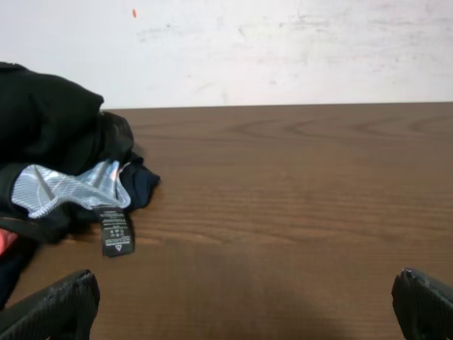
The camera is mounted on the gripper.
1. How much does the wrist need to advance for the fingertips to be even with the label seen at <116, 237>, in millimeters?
172 mm
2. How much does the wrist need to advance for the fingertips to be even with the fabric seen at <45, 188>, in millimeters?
174 mm
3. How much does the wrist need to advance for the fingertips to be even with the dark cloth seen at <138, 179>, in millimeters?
253 mm
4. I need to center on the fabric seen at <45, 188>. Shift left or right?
left
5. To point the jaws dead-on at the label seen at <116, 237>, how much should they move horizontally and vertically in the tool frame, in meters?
left by 0.125 m, then down by 0.115 m
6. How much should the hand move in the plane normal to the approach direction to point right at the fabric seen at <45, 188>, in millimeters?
left by 180 mm, then down by 62 mm
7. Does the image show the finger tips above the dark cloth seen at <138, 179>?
no
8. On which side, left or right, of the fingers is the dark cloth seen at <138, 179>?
left
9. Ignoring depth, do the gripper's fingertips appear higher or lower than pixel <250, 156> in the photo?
lower
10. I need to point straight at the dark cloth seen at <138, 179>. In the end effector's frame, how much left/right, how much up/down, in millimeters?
left by 125 mm, then down by 93 mm
